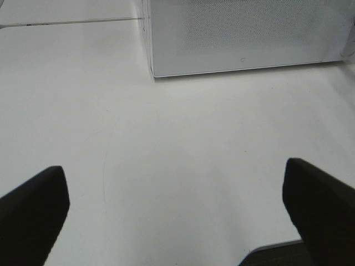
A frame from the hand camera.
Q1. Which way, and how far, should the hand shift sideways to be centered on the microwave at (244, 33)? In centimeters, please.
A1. 12.5 cm to the right or so.

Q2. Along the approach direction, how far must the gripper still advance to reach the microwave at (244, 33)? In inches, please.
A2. 15.8 in in the pointing direction.

